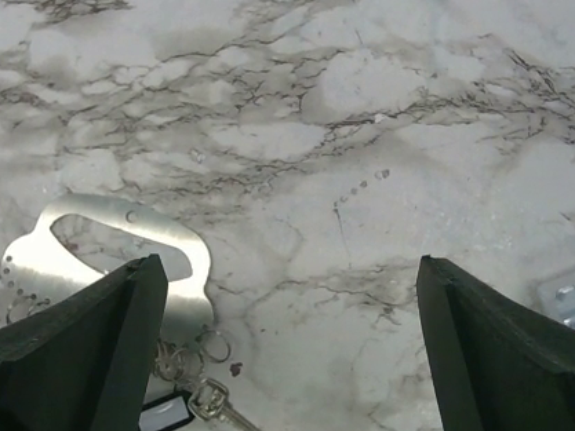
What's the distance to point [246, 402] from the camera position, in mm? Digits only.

349

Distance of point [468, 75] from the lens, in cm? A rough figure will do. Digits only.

35

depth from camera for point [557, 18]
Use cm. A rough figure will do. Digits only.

34

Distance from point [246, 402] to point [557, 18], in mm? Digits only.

321

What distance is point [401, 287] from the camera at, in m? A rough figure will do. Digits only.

0.34

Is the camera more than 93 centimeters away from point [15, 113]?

no

